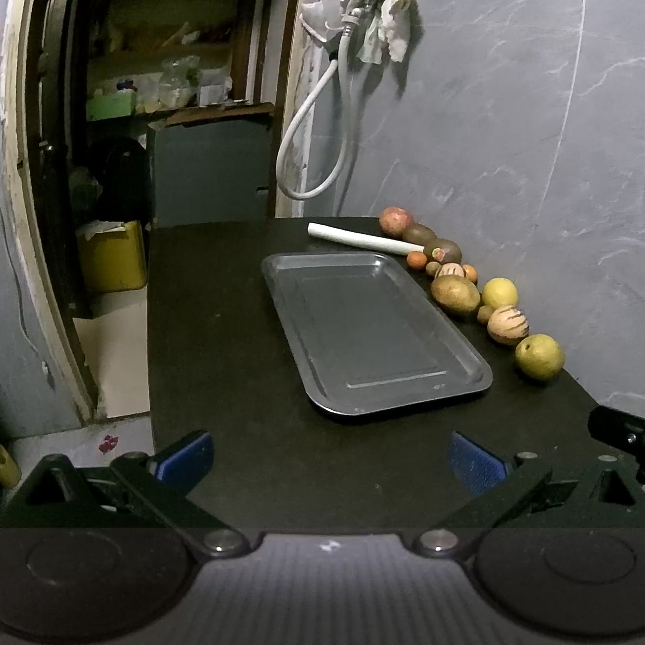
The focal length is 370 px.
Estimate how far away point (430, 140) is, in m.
0.577
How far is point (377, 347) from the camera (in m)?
0.404
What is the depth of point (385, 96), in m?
0.659
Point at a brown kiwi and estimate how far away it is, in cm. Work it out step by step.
Position in the image: (444, 251)
Opposite edges: (423, 251), (461, 251)
Span in pixels = 461 − 423 = 38 px
True span ≈ 6.0 cm
Depth = focal length × true span / span in pixels = 370 × 6.0 / 38 = 58.4 cm
